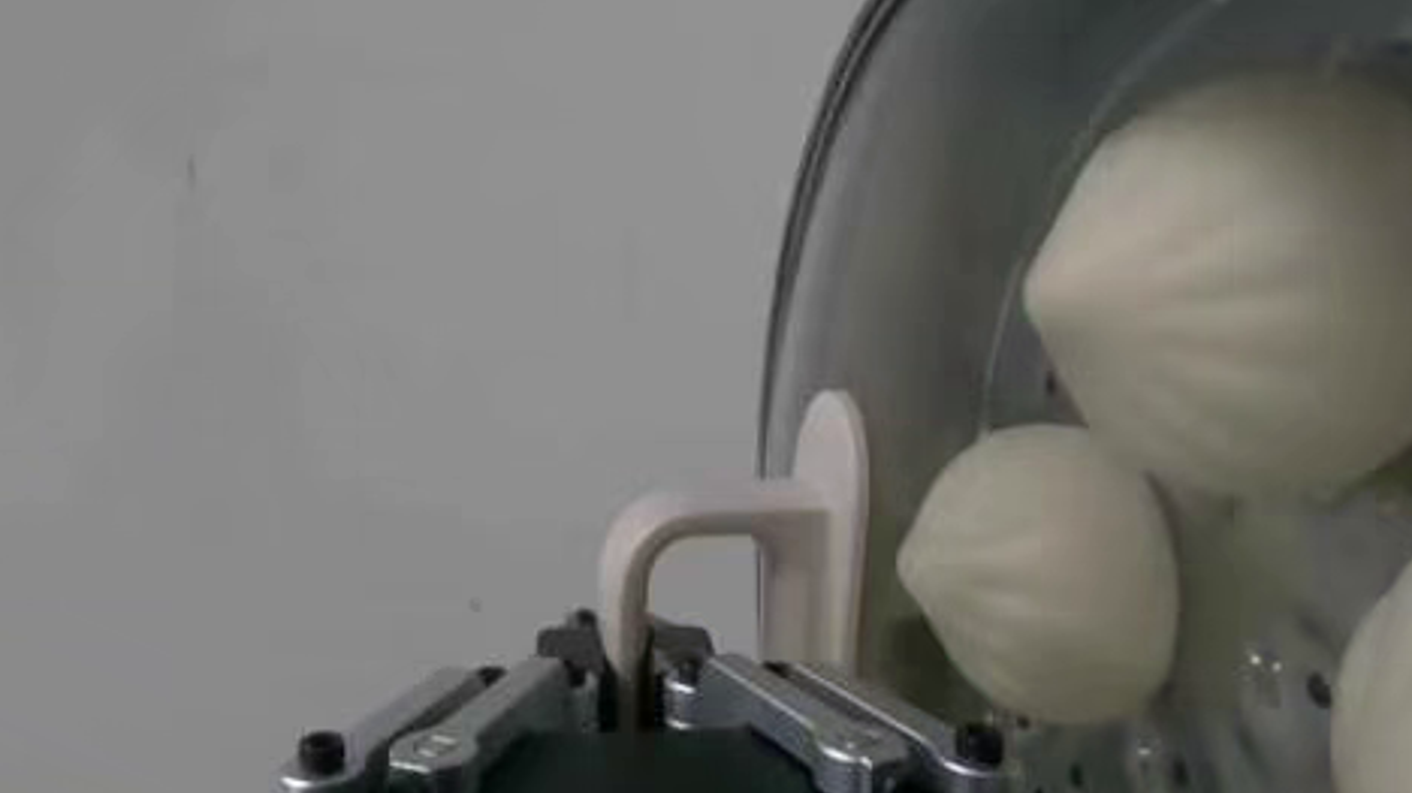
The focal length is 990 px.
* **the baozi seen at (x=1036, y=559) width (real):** 0.059 m
